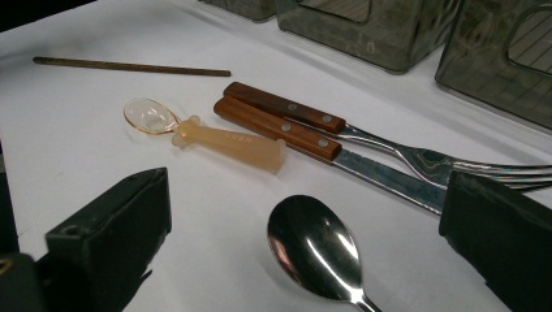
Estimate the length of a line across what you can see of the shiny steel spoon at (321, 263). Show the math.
Actual span ≈ 3.2 cm
Endpoints: (298, 283), (352, 238)
Span in the image = √((352 − 298)² + (283 − 238)²) = 70 px
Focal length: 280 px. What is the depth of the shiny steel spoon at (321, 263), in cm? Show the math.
Depth = focal length × actual span ÷ span in the image = 280 × 3.2 ÷ 70 = 12.8 cm
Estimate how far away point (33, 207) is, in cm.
18.0
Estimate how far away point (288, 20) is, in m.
0.275
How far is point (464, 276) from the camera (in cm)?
11.9
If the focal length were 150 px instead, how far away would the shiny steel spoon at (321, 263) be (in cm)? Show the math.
Depth = focal length × actual span ÷ span in the image = 150 × 3.2 ÷ 70 = 6.9 cm
